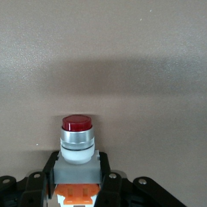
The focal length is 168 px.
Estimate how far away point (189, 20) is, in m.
0.13
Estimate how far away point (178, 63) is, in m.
0.14
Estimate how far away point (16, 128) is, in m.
0.15
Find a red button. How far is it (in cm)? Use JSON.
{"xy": [76, 123], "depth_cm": 12.6}
